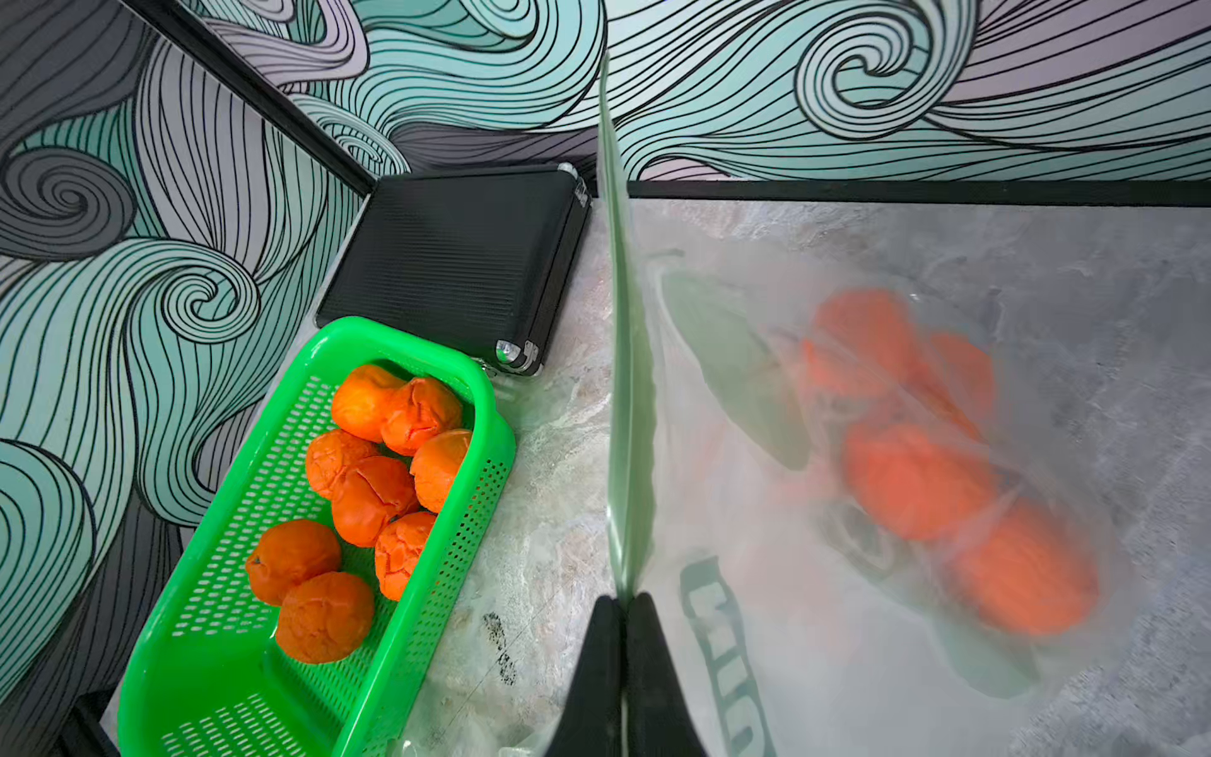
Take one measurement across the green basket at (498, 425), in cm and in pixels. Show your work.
Physical span ≈ 24.0 cm
Edges: (203, 519), (450, 616)
Span in pixels = sqrt((450 - 203)^2 + (616 - 519)^2) = 265 px
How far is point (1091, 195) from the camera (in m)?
0.32
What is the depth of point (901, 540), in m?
0.28
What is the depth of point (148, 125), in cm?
46.3
